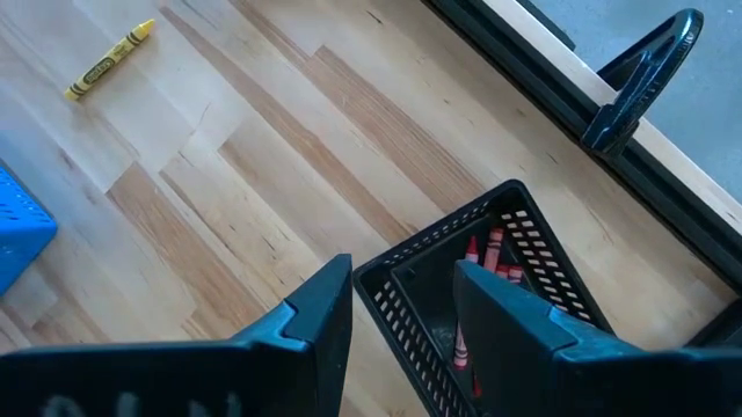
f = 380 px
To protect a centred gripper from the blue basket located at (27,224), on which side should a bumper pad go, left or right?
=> left
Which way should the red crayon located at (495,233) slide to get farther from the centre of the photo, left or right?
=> right
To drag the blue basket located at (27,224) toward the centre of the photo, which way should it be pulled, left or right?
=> right
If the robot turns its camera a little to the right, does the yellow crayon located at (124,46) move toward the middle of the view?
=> no
